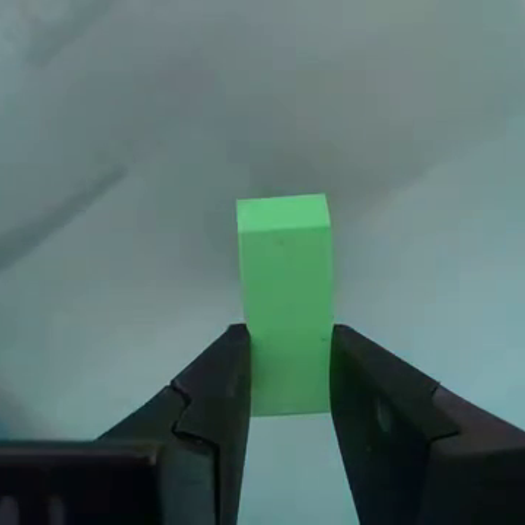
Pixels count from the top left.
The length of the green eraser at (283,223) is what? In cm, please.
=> Around 4.8 centimeters, longest side.
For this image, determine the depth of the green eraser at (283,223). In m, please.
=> Around 0.094 meters.
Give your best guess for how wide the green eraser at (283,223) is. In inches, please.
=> 0.7 inches, roughly.
